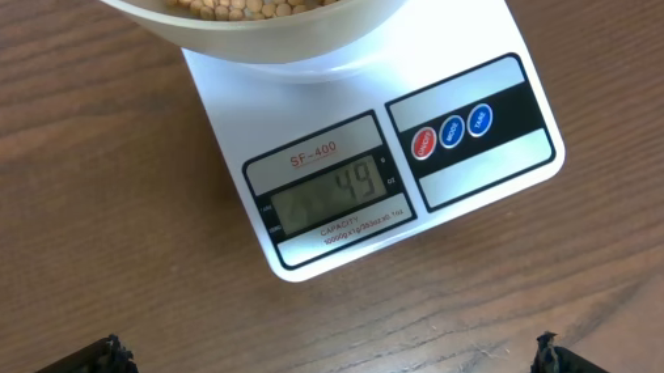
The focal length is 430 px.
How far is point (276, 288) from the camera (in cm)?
21.4
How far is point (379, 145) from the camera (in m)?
0.199
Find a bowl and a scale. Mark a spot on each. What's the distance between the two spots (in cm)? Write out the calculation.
Bowl: pixel (288, 38), depth ~ 12.9 cm
Scale: pixel (385, 134), depth ~ 19.8 cm
Difference across the image ~ 4.1 cm
Depth difference = 19.8 - 12.9 = 6.9 cm
Distance = sqrt(difference across the image**2 + depth difference**2) = sqrt(4.1**2 + 6.9**2) = 8.0 cm
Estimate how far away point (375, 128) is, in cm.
19.8
